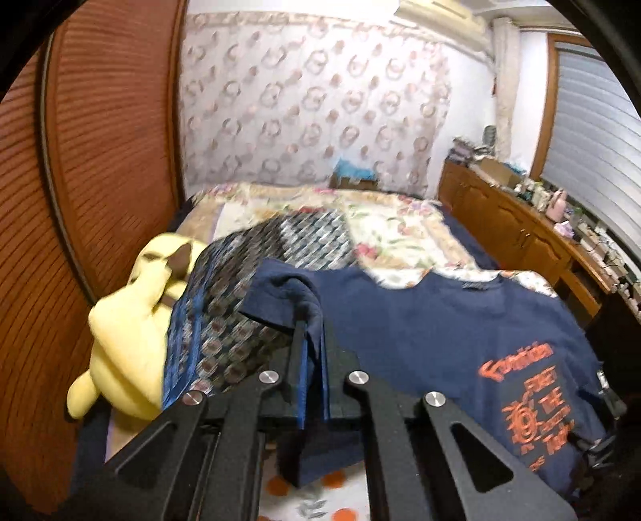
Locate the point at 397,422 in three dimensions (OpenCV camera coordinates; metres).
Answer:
(0.022, 0.040, 0.054)

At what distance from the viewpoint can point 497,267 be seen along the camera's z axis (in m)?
0.934

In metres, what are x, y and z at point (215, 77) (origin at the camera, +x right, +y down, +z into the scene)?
(-0.753, -1.453, 1.338)

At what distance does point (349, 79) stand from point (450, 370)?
2.010 meters

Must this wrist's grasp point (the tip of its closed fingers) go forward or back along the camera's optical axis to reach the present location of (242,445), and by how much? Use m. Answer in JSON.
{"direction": "back", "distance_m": 0.084}

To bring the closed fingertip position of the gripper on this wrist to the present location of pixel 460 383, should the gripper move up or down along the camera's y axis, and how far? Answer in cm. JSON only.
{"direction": "down", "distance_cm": 9.2}

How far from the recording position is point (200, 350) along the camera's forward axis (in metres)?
0.176

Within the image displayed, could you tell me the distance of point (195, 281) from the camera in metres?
0.246

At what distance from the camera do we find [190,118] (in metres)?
1.511

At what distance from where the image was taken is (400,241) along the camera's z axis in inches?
39.64

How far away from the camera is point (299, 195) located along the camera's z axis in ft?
4.140

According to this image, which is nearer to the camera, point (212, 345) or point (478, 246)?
point (212, 345)

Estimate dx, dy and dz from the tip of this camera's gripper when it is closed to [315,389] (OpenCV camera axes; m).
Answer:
(0.000, 0.014, -0.036)

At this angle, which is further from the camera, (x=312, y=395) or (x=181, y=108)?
(x=181, y=108)

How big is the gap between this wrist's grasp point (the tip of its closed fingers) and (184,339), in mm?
125

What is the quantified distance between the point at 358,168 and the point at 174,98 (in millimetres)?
1496

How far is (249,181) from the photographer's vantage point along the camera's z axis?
1.919m

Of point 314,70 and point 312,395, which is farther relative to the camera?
point 314,70

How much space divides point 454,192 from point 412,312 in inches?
81.29

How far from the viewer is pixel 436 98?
5.056 ft

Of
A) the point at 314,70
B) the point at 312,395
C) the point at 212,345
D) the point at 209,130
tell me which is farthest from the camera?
the point at 209,130

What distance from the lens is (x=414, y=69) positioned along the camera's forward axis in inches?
55.00

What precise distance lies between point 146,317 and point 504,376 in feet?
1.685

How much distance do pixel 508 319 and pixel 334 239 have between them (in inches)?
12.43

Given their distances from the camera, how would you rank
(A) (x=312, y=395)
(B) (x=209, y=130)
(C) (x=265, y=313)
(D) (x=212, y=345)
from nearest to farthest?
1. (A) (x=312, y=395)
2. (C) (x=265, y=313)
3. (D) (x=212, y=345)
4. (B) (x=209, y=130)

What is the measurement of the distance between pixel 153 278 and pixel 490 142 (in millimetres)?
2563

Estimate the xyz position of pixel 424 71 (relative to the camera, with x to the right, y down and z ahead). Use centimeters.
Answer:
(90.0, -163.7, 139.7)
